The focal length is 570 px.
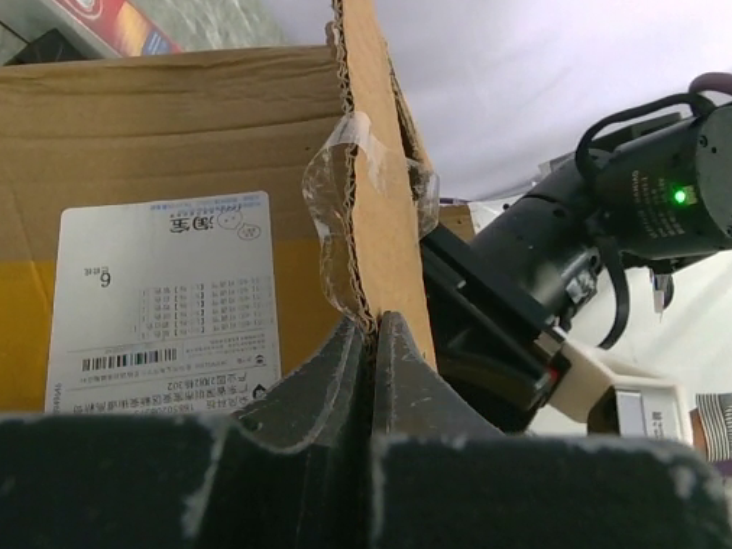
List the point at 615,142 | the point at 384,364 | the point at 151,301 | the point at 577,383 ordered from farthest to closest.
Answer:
the point at 615,142 > the point at 577,383 > the point at 151,301 > the point at 384,364

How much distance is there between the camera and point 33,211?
233mm

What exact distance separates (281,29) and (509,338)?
1.869ft

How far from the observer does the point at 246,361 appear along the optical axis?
8.20 inches

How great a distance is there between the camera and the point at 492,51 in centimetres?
74.8

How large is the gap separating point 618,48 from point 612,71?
37 mm

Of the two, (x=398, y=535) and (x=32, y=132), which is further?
(x=32, y=132)

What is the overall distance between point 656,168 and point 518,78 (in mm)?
612

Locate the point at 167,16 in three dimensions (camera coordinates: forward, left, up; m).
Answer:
(0.491, 0.172, 0.224)

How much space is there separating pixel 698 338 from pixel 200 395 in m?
1.33

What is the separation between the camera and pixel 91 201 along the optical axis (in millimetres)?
234

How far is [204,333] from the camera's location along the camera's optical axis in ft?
0.70

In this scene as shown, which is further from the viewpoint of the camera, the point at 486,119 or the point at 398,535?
the point at 486,119

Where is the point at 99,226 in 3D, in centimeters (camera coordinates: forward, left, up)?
(23.0, 10.6, 1.9)

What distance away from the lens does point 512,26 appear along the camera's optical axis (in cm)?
71.8

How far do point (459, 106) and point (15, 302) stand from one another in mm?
710

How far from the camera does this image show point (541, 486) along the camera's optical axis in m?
0.03

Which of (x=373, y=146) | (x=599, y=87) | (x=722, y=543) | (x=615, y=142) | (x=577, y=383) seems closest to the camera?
(x=722, y=543)

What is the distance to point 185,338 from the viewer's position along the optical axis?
0.21m

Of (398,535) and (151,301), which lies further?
(151,301)

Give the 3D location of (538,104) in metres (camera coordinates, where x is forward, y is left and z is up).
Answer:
(0.817, -0.256, 0.252)

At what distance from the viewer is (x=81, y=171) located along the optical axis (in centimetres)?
23.9

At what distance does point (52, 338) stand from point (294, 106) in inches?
5.18
